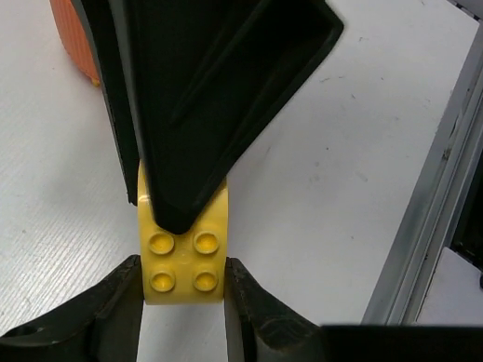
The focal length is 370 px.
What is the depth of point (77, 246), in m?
0.299
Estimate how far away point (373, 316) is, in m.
0.338
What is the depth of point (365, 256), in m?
0.352
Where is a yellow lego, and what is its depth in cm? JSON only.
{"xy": [182, 265], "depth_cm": 13.4}
